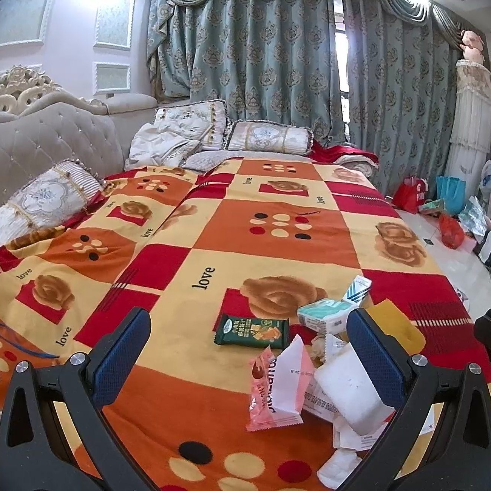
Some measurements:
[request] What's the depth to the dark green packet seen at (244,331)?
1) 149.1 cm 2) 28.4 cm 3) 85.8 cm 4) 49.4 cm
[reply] 2
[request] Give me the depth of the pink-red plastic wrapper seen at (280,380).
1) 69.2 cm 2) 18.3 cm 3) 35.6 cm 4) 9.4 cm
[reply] 2
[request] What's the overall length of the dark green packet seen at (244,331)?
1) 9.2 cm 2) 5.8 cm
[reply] 1
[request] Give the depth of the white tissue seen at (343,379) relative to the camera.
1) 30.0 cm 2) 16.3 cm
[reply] 2
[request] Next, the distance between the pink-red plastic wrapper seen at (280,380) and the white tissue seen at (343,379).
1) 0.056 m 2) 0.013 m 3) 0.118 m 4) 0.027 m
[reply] 1
